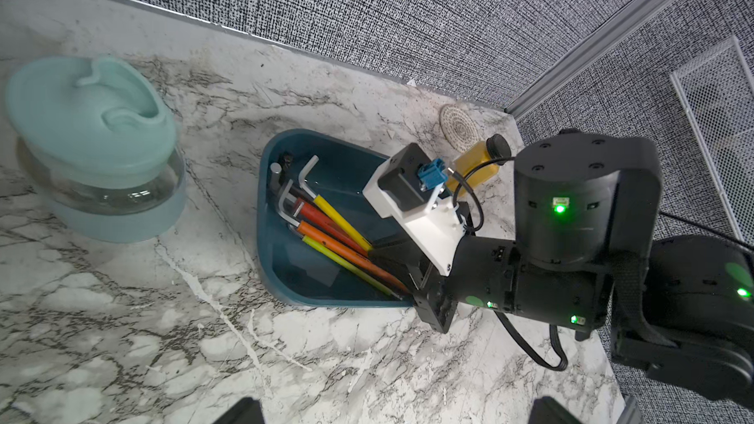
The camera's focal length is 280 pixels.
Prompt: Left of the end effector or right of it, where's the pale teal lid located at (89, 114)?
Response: Left

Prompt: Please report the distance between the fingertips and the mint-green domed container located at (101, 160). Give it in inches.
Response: 7.4 in

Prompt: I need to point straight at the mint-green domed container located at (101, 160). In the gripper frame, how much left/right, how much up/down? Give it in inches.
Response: Left by 6.0 in, then up by 2.4 in

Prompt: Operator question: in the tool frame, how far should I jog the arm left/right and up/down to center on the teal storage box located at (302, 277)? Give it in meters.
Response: Left by 0.091 m, then down by 0.068 m

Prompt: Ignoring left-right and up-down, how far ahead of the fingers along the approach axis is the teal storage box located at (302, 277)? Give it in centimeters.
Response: 18.6 cm

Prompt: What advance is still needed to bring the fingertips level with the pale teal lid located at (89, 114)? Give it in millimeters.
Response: 98 mm

